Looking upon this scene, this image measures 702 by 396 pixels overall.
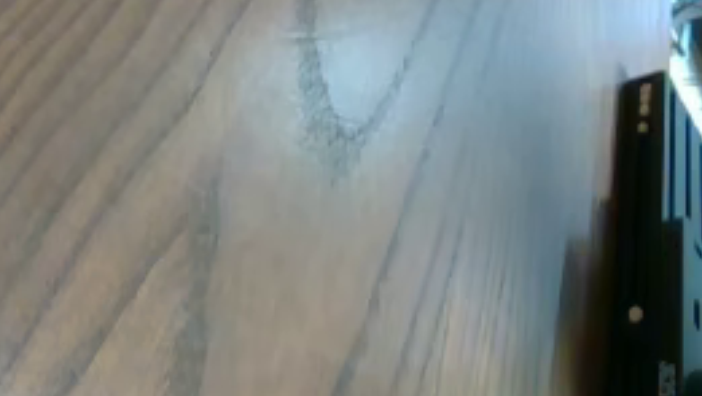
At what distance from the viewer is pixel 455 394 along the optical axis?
0.268 m

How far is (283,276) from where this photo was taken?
213 millimetres

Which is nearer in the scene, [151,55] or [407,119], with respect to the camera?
[151,55]

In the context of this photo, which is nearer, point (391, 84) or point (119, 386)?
point (119, 386)

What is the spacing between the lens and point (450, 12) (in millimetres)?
328

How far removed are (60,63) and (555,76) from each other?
27.5 centimetres

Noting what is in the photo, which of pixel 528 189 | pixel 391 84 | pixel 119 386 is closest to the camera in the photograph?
pixel 119 386

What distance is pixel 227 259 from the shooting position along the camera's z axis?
198mm

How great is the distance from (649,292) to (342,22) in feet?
0.624

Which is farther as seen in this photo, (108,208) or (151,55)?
(151,55)

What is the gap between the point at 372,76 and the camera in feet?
0.887

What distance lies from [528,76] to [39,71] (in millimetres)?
250

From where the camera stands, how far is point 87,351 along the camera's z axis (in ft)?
0.522

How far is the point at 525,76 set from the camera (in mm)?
374

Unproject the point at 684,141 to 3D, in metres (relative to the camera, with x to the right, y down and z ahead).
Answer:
(0.159, -0.028, 0.460)

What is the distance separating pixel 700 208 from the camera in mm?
448

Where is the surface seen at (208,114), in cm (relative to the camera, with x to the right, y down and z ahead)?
(-3.4, -2.0, 20.4)

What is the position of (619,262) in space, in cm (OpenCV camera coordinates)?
(11.2, 2.7, 40.0)

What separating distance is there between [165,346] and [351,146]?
0.312 feet

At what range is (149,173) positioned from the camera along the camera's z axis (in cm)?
18.3

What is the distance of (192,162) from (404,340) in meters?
0.090

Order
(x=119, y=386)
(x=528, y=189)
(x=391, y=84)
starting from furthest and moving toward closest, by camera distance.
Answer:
(x=528, y=189) > (x=391, y=84) > (x=119, y=386)

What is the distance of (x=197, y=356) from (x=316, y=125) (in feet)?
0.265
